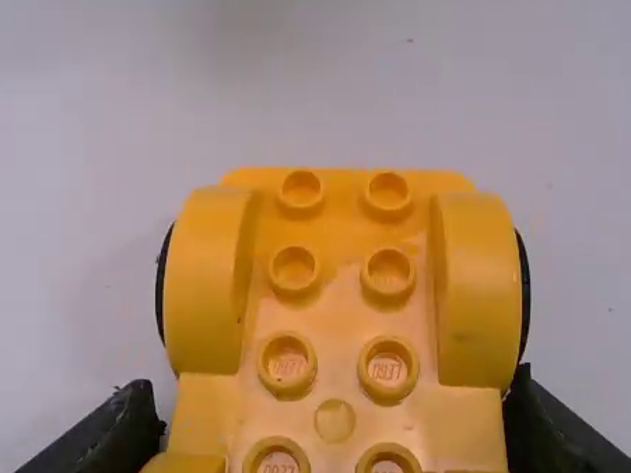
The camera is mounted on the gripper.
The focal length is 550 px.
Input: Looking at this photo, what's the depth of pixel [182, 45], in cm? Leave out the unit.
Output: 15.3
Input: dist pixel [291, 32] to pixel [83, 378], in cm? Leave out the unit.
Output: 10.4
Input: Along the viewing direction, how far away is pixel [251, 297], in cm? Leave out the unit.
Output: 9.0
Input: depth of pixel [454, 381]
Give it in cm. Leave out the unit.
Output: 8.2
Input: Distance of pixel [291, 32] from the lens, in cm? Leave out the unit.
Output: 15.3
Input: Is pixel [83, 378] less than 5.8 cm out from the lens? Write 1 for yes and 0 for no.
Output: 0
